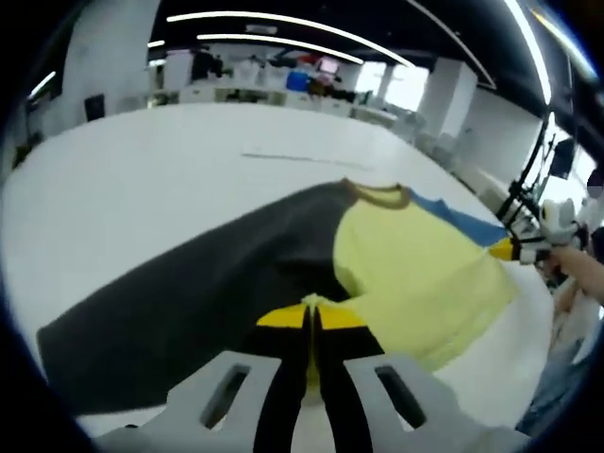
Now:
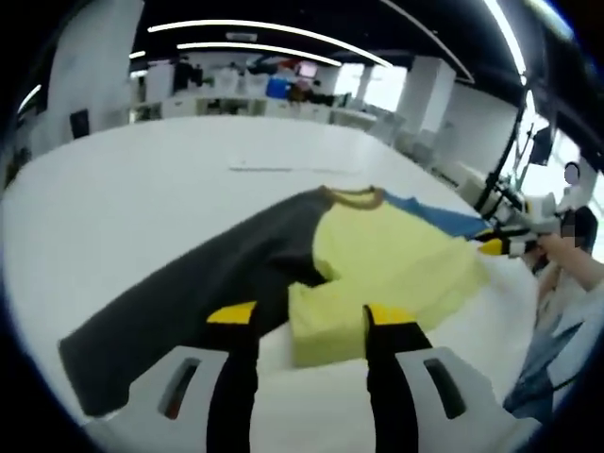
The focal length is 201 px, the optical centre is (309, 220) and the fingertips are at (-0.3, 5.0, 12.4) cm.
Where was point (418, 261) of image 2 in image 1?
[449, 273]
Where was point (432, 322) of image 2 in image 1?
[461, 344]
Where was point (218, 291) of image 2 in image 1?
[221, 285]
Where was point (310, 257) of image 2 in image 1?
[330, 259]
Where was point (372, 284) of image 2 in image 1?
[402, 298]
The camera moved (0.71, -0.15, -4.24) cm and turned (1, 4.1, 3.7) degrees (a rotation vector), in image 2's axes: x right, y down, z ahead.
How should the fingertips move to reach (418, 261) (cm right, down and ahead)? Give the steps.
Match in image 1: (449, 273)
Lens distortion: too large to triangulate
Estimated depth: about 26.0 cm
Right of the camera: about 16.0 cm
Down from the camera: about 6.0 cm
Offset = (right, down, depth) - fingertips = (16.0, 6.0, 26.0) - (-0.3, 5.0, 12.4) = (16.3, 1.0, 13.6) cm
Would closing now pinch that exact spot? no
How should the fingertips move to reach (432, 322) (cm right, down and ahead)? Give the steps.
Match in image 1: (461, 344)
Lens distortion: too large to triangulate
Estimated depth: about 18.0 cm
Right of the camera: about 14.4 cm
Down from the camera: about 11.8 cm
Offset = (right, down, depth) - fingertips = (14.4, 11.8, 18.0) - (-0.3, 5.0, 12.4) = (14.7, 6.8, 5.6) cm
Would closing now pinch that exact spot? no
